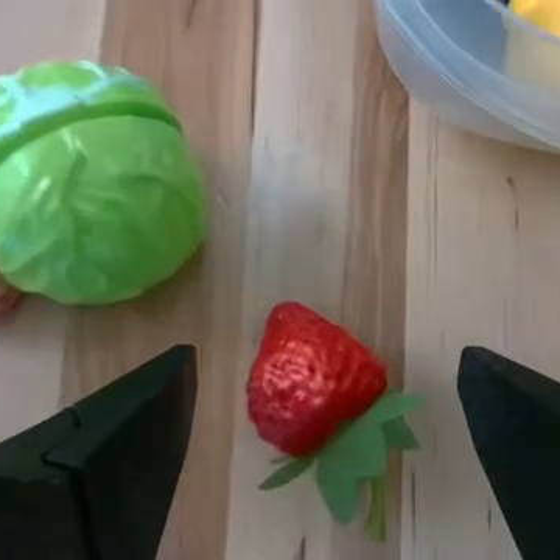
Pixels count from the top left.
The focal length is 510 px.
Need depth of the red strawberry at (313, 381) from the camera.
Options: 9.9 cm | 6.2 cm
=> 9.9 cm
Which horizontal and vertical shift centers the end effector on the green cabbage at (80, 203)?
Options: right by 4.8 cm, up by 3.8 cm | left by 4.8 cm, up by 3.8 cm | left by 4.8 cm, down by 3.8 cm | right by 4.8 cm, down by 3.8 cm
=> left by 4.8 cm, up by 3.8 cm
What lateral offset separates the red strawberry at (313, 381) from the gripper's fingertips? Give it in cm.
=> left by 0.6 cm
